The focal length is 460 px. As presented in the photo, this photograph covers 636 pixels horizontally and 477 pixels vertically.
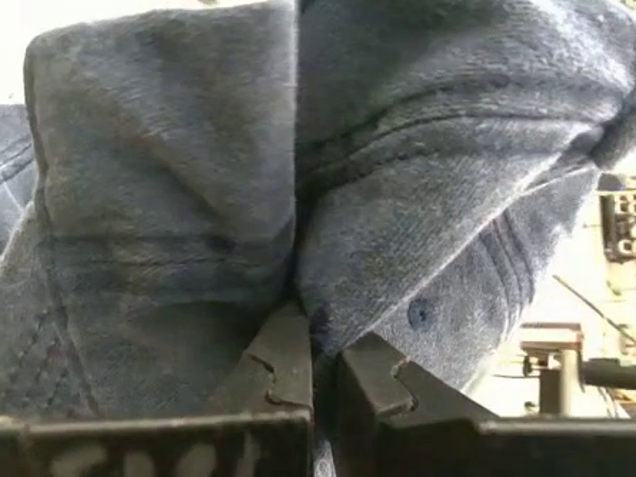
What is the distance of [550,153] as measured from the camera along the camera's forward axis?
10.4 centimetres

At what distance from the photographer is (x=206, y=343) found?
0.10m

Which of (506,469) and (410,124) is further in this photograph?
(410,124)

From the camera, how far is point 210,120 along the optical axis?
0.291ft

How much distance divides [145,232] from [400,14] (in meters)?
0.07

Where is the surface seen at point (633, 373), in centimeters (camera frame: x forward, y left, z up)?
(116.6, -75.0, -32.3)

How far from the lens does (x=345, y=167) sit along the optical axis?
0.10 m

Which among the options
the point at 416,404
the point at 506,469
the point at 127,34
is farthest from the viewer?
the point at 127,34

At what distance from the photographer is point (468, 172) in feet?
0.31

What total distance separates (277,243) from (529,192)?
0.07 m

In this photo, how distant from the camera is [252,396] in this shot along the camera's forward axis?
0.06 m

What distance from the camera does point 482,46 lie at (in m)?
0.10

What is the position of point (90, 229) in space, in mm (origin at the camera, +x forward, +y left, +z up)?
(92, 47, 2)

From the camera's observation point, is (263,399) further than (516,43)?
No

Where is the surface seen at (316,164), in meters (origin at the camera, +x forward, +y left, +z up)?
(0.104, 0.001, 0.016)

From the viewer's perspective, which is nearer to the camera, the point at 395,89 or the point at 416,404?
the point at 416,404

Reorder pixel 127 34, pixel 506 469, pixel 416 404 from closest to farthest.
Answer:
1. pixel 506 469
2. pixel 416 404
3. pixel 127 34

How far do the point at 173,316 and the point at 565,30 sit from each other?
0.337ft

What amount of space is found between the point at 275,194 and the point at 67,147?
4.3 centimetres

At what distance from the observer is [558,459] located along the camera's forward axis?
3.7cm

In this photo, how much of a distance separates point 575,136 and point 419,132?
0.134 feet

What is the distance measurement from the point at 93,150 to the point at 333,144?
0.05 meters

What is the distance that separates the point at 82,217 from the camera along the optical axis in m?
0.09
